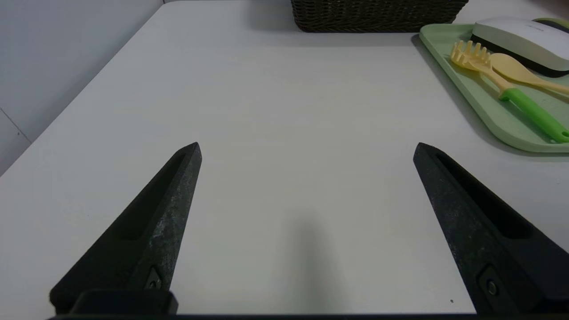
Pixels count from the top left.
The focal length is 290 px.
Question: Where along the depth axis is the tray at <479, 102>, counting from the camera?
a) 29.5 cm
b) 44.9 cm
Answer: a

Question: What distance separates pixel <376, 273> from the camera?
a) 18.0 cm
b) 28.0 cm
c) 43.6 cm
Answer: a

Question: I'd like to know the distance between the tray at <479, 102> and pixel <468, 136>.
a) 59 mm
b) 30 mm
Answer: a

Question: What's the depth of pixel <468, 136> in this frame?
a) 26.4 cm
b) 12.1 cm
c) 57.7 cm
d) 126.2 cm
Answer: a

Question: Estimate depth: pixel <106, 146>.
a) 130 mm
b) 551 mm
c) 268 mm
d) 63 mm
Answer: c

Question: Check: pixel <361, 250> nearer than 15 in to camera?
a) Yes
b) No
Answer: a

